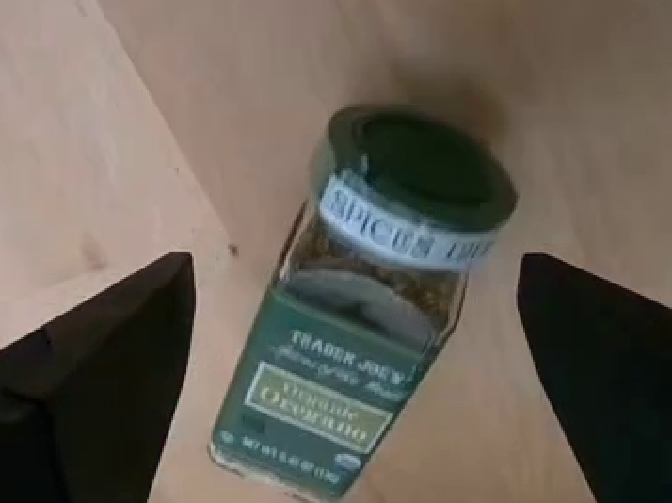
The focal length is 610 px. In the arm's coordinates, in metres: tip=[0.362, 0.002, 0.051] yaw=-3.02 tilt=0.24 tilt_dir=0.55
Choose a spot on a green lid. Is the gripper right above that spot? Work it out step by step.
Green lid: pixel (426, 172)
Going straight down, the gripper lands at: (369, 250)
Gap right in the image ≈ 0.010 m
Gap up in the image ≈ 0.012 m
Image right, in the arm's axes = (cos(yaw), sin(yaw)) = (cos(-3.02), sin(-3.02)) = (-0.993, -0.121)
Image up, in the arm's axes = (-sin(yaw), cos(yaw)) = (0.121, -0.993)
Move = gap right × image right + gap up × image up = 0.010 × (-0.993, -0.121) + 0.012 × (0.121, -0.993) = (-0.008, -0.013) m
Goal = tip + move = (0.362, 0.002) + (-0.008, -0.013) = (0.354, -0.011) m
Length of the move = √((-0.008)² + (-0.013)²) = 0.015 m
Lined up (within 0.02 m)? 0.015 < 0.02, so yes
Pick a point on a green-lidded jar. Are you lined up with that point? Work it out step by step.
Green-lidded jar: pixel (409, 204)
Going straight down, the gripper lands at: (369, 250)
Gap right in the image ≈ 0.007 m
Gap up in the image ≈ 0.011 m
Image right, in the arm's axes = (cos(yaw), sin(yaw)) = (cos(-3.02), sin(-3.02)) = (-0.993, -0.121)
Image up, in the arm's axes = (-sin(yaw), cos(yaw)) = (0.121, -0.993)
Move = gap right × image right + gap up × image up = 0.007 × (-0.993, -0.121) + 0.011 × (0.121, -0.993) = (-0.006, -0.012) m
Goal = tip + move = (0.362, 0.002) + (-0.006, -0.012) = (0.356, -0.010) m
Length of the move = √((-0.006)² + (-0.012)²) = 0.013 m
Lined up (within 0.02 m)? 0.013 < 0.02, so yes
